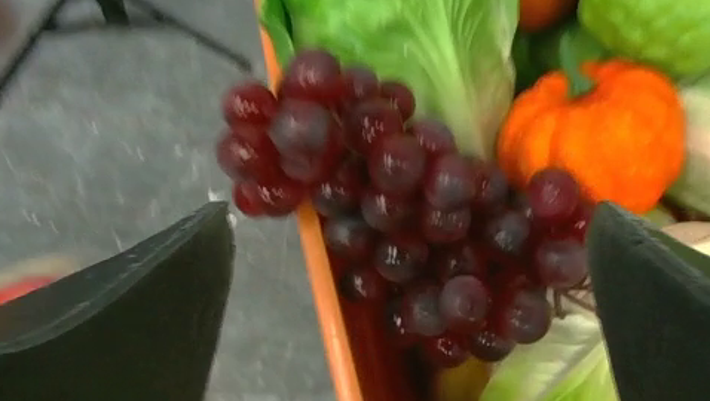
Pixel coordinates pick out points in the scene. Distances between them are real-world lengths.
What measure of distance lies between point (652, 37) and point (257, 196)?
0.582 feet

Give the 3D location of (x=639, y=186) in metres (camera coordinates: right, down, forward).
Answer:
(0.116, -0.006, 0.252)

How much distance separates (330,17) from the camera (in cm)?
26.2

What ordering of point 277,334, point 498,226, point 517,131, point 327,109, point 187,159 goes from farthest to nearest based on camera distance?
point 187,159, point 277,334, point 517,131, point 498,226, point 327,109

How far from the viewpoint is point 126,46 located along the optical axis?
19.27 inches

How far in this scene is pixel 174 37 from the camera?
49.0 cm

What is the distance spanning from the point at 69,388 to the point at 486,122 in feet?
0.764

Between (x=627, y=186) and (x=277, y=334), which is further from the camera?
(x=277, y=334)

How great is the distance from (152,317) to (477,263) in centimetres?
15.5

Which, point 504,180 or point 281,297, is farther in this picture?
point 281,297

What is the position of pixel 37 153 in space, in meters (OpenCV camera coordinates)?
(-0.217, -0.033, 0.463)

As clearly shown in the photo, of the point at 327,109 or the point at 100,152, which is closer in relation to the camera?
the point at 327,109

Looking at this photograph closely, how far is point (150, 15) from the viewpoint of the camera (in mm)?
489

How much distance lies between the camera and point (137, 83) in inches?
18.81

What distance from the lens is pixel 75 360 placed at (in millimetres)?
86

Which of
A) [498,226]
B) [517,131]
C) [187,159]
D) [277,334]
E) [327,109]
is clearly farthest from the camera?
[187,159]

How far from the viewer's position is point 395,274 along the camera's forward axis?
0.786 feet

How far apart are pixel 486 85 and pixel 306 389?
215mm

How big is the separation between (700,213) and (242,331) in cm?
27.0

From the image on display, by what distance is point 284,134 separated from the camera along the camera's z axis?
0.678ft

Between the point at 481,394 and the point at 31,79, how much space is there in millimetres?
396

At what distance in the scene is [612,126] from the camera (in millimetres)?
250

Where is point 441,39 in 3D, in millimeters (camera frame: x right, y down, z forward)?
(37, -68, 263)
